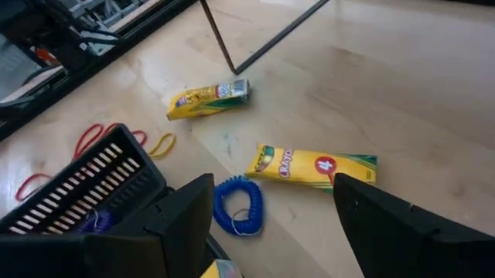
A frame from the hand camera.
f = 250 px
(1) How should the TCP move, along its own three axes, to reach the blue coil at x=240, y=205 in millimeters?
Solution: Left 18 millimetres, down 69 millimetres and forward 82 millimetres
